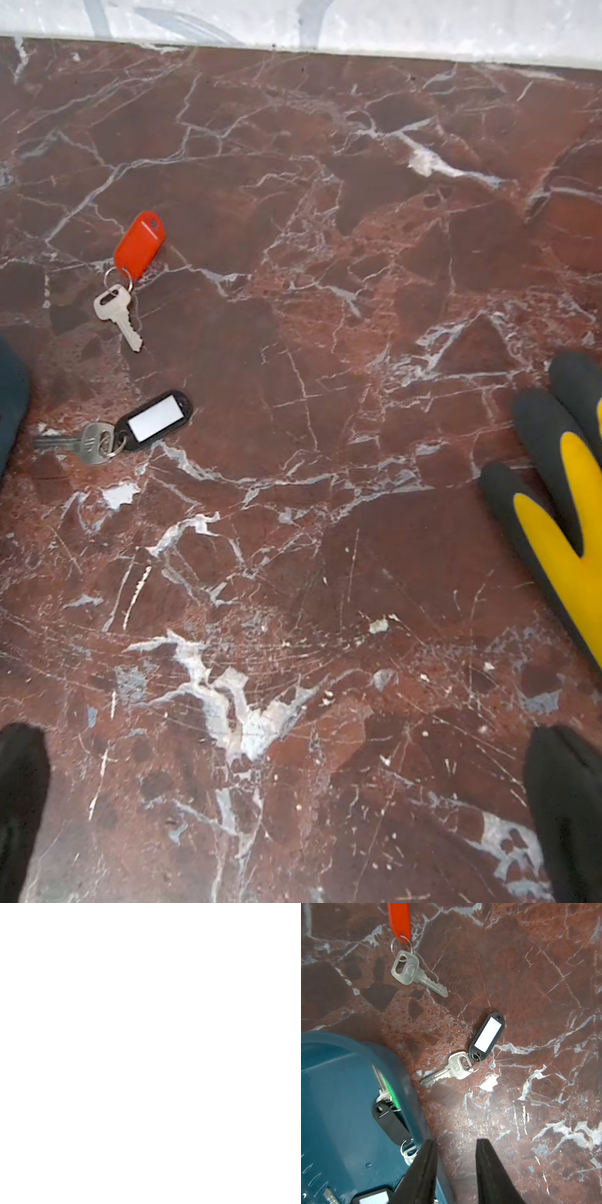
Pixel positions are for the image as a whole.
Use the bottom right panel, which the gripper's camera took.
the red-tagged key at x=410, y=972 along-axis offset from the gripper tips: 0.102 m
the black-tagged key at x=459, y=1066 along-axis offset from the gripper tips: 0.080 m
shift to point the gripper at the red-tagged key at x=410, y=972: 0.040 m to the left / 0.080 m up
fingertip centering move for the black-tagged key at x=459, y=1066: 0.004 m to the right / 0.002 m up
